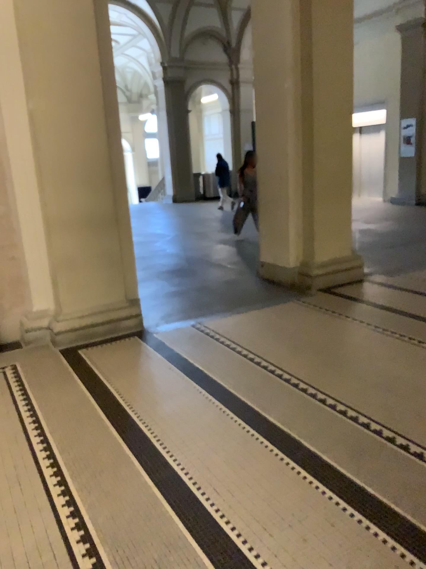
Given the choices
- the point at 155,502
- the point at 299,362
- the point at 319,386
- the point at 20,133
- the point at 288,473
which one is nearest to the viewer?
the point at 155,502

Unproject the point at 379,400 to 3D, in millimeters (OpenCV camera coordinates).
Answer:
(931, 658, 2684)

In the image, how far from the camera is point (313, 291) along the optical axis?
4875mm

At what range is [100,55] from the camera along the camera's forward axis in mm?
3705

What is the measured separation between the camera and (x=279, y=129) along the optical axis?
4.98 metres

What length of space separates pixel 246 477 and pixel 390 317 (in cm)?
238

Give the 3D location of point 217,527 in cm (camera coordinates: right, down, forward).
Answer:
(1, 93, 183)

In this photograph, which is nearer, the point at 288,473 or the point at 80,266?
the point at 288,473

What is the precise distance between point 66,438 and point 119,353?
1.17 meters

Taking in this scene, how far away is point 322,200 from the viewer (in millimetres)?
4973

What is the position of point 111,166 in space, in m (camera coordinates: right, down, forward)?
(-0.86, -0.97, 3.99)

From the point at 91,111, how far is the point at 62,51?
45 centimetres

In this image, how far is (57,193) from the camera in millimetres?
3650

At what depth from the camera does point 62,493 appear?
208cm

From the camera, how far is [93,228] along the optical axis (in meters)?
3.89

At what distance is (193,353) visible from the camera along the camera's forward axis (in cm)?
354

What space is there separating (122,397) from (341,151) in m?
3.47

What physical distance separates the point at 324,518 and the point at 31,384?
2.11 meters

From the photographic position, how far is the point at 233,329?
13.1ft

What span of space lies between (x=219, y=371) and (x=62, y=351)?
1.33 metres

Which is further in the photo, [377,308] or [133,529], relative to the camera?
[377,308]

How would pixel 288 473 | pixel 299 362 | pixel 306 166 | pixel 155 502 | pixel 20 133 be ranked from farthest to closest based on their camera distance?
pixel 306 166 > pixel 20 133 > pixel 299 362 > pixel 288 473 > pixel 155 502

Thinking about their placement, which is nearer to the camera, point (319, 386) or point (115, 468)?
point (115, 468)
